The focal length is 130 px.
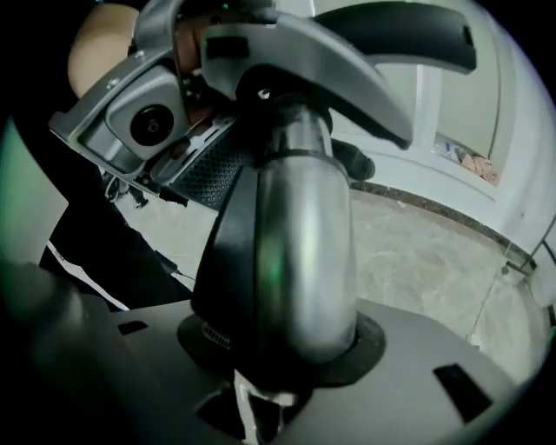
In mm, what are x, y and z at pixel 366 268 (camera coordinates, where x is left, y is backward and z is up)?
(-361, -483, -197)

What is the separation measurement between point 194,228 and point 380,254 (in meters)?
1.081

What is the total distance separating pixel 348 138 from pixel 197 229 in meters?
1.290

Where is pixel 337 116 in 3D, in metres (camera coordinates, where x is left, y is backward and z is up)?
(-0.514, -0.944, 0.965)

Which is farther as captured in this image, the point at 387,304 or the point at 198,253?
the point at 198,253

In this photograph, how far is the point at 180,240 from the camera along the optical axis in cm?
69.6

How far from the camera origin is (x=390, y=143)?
71.5 cm

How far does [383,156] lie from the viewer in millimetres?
794

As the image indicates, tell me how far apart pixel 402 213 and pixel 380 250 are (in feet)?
1.635

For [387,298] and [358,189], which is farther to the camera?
[358,189]

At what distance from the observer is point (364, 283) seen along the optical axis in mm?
435

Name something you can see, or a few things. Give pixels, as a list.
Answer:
- silver wand [299, 218]

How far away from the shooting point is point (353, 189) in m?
1.068

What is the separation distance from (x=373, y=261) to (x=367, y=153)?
2.734 feet

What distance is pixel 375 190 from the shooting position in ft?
3.137

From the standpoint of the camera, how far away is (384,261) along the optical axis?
1.627ft

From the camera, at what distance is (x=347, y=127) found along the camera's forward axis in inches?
37.82
